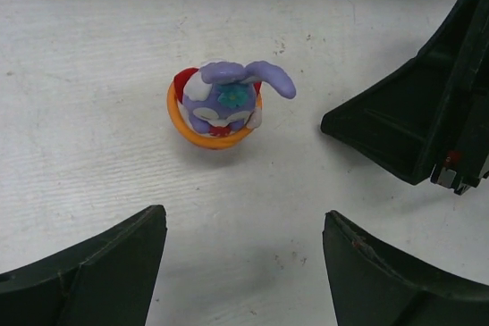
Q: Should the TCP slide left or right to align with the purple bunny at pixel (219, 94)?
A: Left.
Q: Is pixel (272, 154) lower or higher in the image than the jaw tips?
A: Higher.
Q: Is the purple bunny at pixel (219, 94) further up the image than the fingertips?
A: Yes.
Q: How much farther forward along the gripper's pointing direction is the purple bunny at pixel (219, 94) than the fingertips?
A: 4.7 cm.
